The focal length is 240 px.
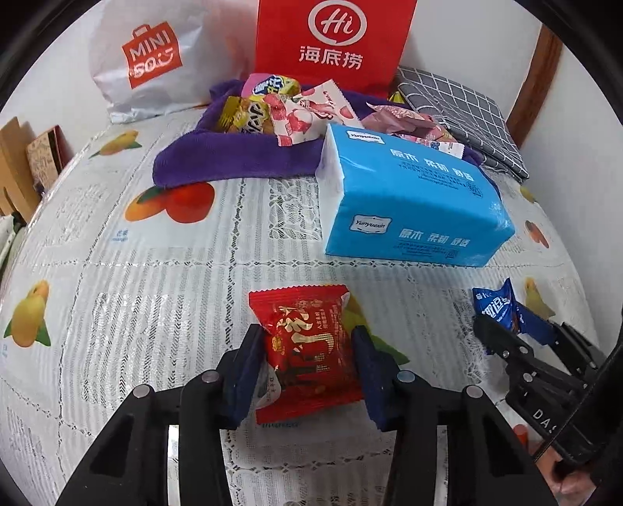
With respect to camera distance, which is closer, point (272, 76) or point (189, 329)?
point (189, 329)

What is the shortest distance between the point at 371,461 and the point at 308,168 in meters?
0.219

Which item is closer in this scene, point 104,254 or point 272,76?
point 104,254

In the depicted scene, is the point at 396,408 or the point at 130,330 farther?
the point at 130,330

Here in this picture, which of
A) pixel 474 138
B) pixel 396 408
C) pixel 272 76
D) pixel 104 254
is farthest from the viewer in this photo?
pixel 474 138

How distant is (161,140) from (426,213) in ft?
0.963

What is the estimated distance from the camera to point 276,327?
0.358 feet

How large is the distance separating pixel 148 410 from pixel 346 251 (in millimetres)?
140

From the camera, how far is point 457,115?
0.993 ft

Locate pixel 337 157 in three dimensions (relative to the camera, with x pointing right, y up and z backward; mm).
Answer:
(18, 69, -133)

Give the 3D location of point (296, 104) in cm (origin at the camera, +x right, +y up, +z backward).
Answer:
(-0.8, 13.4, -15.9)

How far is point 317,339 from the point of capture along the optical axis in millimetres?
105

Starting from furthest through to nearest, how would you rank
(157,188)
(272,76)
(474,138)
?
(474,138), (272,76), (157,188)

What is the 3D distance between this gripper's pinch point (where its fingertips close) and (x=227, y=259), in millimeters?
69

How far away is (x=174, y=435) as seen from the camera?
0.086m

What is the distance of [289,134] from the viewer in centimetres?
16.2

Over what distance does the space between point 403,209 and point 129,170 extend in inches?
10.35

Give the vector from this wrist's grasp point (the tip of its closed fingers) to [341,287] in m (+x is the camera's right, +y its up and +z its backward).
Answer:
(0.020, 0.025, -0.004)

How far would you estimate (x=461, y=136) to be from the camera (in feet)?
0.885

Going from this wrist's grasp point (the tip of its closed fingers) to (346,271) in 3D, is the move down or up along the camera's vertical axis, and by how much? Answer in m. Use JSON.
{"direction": "up", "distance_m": 0.034}

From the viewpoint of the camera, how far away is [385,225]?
13.8 centimetres

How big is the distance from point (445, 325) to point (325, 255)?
0.099m

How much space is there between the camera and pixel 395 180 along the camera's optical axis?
12.6 cm

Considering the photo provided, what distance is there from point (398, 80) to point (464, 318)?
419 mm

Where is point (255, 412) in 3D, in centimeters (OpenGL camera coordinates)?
(-2.5, -6.8, -9.9)

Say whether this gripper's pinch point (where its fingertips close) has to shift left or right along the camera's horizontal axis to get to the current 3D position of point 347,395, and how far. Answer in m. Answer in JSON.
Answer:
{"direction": "right", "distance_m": 0.020}

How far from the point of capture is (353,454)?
0.095m
